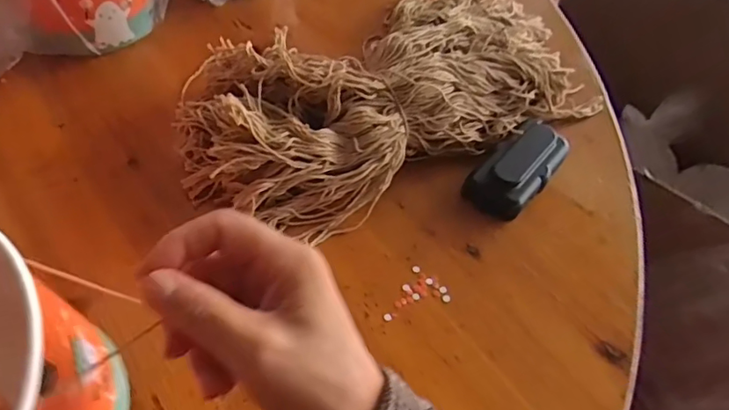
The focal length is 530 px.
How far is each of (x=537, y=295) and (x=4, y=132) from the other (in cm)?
47.6

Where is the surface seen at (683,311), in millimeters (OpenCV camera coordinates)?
(340, 116, 617)

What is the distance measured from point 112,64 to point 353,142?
27.9 cm

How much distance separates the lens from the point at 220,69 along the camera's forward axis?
0.454 meters

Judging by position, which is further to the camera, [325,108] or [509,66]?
[509,66]

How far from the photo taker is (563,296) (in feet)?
1.386

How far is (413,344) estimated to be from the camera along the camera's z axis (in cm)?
38.0

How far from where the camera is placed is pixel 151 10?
21.94 inches

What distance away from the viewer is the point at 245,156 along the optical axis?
40.3 centimetres

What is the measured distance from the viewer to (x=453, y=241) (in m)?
0.437

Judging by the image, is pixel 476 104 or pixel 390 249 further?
pixel 476 104

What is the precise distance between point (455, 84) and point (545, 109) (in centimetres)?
10.8

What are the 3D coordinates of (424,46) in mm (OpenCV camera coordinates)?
(51, -140, 492)

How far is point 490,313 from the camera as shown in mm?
400

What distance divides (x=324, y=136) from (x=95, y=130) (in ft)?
0.727

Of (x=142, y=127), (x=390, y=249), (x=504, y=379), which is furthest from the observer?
(x=142, y=127)

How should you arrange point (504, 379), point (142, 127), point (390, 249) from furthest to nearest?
1. point (142, 127)
2. point (390, 249)
3. point (504, 379)

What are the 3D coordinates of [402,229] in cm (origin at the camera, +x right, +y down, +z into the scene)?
(2.9, 2.0, 43.8)

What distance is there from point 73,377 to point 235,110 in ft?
0.746

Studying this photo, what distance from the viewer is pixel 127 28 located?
524 millimetres

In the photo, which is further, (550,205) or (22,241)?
(550,205)

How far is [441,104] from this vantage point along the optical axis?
0.463 m

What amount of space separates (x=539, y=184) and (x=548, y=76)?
0.392ft
